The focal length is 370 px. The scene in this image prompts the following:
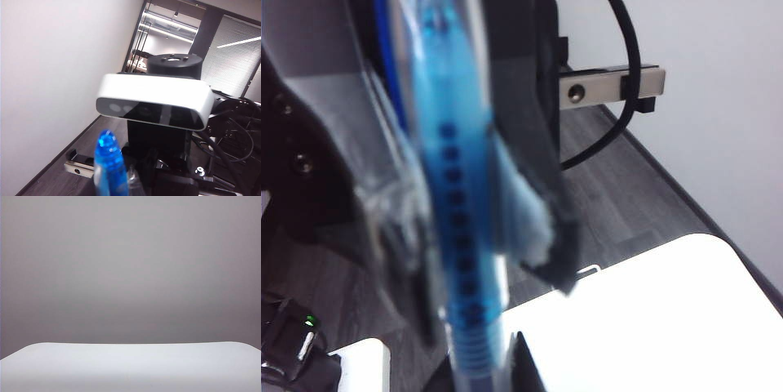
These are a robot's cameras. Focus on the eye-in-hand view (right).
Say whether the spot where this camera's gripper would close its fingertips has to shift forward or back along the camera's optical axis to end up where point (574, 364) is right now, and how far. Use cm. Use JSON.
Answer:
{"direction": "forward", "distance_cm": 41.5}

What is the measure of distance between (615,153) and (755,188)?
80.0 centimetres

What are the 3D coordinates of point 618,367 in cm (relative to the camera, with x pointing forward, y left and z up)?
(49.3, -12.1, -22.8)

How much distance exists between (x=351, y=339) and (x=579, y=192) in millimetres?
1081

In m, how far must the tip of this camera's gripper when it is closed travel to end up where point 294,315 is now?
0.436

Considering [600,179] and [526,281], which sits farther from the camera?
[600,179]

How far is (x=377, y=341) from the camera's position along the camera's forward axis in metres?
0.542

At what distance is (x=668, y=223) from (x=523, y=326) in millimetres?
971

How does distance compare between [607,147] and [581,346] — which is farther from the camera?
[607,147]

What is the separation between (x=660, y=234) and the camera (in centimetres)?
135.2

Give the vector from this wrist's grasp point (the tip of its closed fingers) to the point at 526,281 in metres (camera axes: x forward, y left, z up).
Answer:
(1.298, -0.008, -0.288)

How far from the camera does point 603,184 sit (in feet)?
5.329

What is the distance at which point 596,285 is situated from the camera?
0.588m

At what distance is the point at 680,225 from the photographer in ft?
4.451

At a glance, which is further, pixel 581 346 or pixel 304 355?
pixel 581 346

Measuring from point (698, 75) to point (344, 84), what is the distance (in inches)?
46.09

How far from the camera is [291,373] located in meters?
0.416

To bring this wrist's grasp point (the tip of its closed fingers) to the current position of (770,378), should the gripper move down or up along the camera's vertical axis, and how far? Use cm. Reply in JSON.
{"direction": "down", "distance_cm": 18.0}

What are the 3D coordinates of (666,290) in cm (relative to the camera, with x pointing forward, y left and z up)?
(55.3, -20.7, -14.2)

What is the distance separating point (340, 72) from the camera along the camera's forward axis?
7.2cm

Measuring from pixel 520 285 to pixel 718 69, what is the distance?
94.1 cm

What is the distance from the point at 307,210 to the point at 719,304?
546mm

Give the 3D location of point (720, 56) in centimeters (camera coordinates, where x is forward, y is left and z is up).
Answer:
(94.7, -49.3, 35.0)

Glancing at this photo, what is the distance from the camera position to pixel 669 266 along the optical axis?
578mm

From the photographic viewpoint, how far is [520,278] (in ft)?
4.626

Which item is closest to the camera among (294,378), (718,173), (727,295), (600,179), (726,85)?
(294,378)

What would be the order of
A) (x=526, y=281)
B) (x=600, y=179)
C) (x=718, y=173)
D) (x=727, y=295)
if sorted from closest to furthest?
(x=727, y=295) < (x=718, y=173) < (x=526, y=281) < (x=600, y=179)
